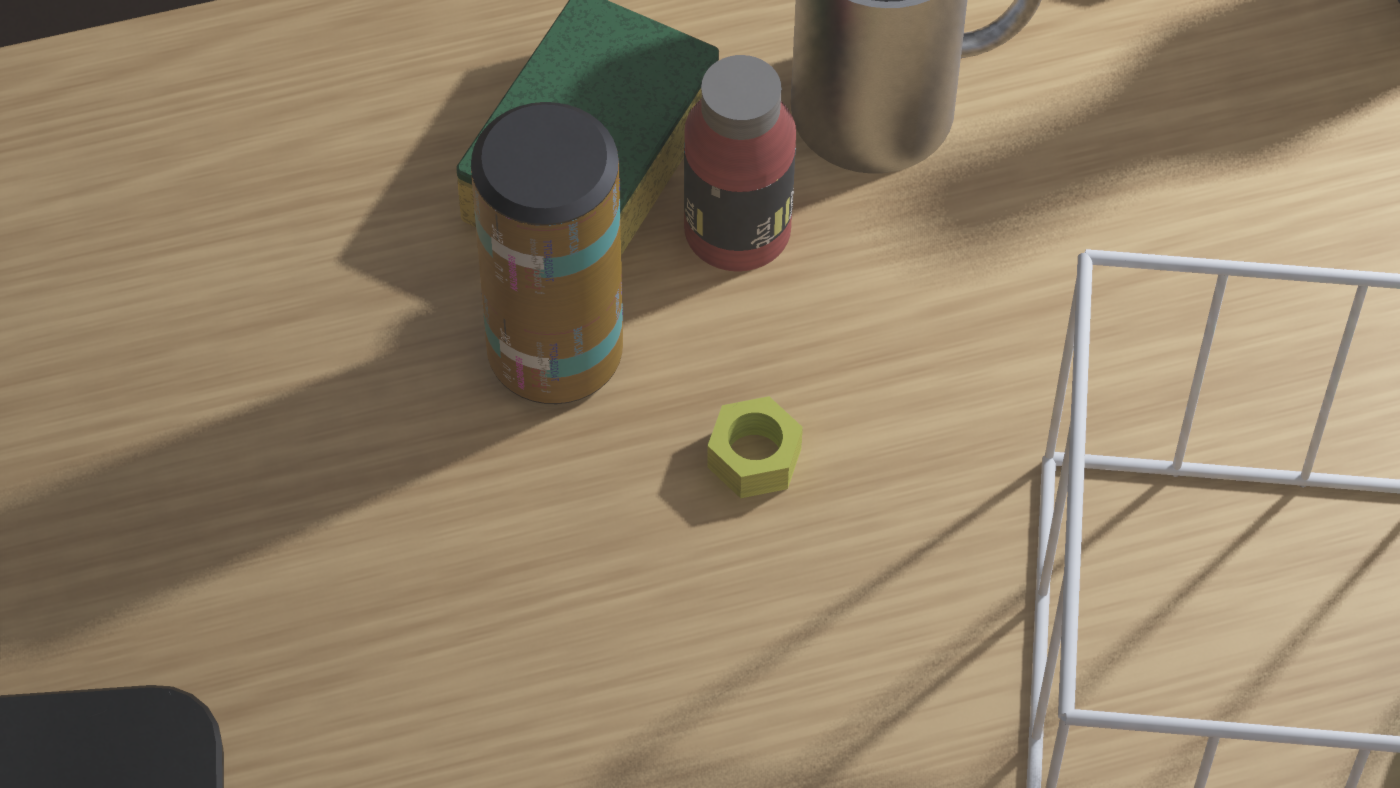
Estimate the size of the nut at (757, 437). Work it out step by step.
Actual span ≈ 4.0 cm
Endpoints: (738, 495), (771, 398)
Span in pixels = √((771 − 738)² + (495 − 398)²) = 102 px
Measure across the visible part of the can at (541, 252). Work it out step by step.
Actual span ≈ 5.2 cm
Endpoints: (478, 255), (620, 250)
Span in pixels = √((620 − 478)² + (255 − 250)²) = 142 px
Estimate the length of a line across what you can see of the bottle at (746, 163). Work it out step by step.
Actual span ≈ 4.2 cm
Endpoints: (684, 163), (794, 163)
Span in pixels = 794 − 684 = 110 px
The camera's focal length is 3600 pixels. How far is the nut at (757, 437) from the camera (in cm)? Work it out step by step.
Depth = focal length × actual span ÷ span in pixels = 3600 × 4.0 ÷ 102 = 141.2 cm
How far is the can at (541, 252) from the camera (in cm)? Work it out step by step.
Depth = focal length × actual span ÷ span in pixels = 3600 × 5.2 ÷ 142 = 131.8 cm
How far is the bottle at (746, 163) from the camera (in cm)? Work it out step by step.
Depth = focal length × actual span ÷ span in pixels = 3600 × 4.2 ÷ 110 = 137.5 cm
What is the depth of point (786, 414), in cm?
136.9
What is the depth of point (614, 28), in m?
1.437
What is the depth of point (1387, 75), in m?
1.473
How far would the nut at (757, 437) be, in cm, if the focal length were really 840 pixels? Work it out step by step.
Depth = focal length × actual span ÷ span in pixels = 840 × 4.0 ÷ 102 = 32.9 cm
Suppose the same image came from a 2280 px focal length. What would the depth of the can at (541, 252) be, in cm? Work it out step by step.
Depth = focal length × actual span ÷ span in pixels = 2280 × 5.2 ÷ 142 = 83.5 cm
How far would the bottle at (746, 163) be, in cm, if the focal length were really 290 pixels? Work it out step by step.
Depth = focal length × actual span ÷ span in pixels = 290 × 4.2 ÷ 110 = 11.1 cm
